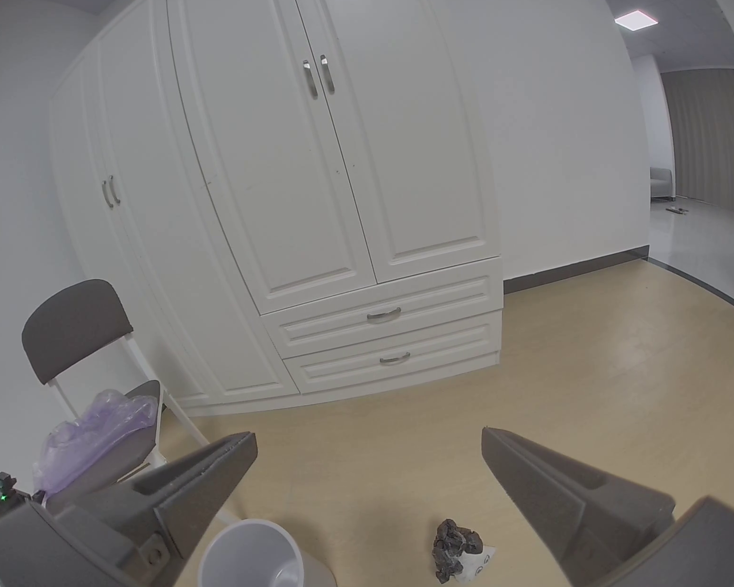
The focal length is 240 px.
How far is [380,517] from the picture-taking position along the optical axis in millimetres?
480

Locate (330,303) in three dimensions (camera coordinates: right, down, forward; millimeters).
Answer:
(-114, 32, 757)

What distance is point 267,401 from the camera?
0.937 meters

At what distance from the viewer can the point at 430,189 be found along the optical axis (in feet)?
2.090

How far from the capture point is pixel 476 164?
607mm

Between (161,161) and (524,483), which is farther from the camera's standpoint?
(161,161)

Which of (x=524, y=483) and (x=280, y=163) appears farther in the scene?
(x=280, y=163)

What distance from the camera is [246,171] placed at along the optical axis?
605mm

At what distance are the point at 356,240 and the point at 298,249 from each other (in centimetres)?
17.1

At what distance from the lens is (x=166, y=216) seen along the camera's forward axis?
0.635m

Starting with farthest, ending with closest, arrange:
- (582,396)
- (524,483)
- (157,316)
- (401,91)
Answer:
(157,316) > (582,396) > (401,91) > (524,483)

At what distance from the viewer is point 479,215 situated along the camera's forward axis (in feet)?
2.170

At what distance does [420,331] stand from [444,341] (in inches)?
3.95

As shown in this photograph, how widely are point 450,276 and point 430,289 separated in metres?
0.072

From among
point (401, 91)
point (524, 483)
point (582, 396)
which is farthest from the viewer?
point (582, 396)

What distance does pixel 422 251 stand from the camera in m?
0.704

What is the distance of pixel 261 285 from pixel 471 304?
26.39 inches

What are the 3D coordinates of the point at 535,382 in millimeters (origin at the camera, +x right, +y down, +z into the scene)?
(601, 307, 735)

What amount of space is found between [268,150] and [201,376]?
90.5cm

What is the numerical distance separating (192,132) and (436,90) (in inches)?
27.02

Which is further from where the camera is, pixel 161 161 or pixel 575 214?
pixel 575 214

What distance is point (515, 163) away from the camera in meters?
1.076

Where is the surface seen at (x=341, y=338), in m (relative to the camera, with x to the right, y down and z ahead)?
(-0.085, 0.150, 0.805)
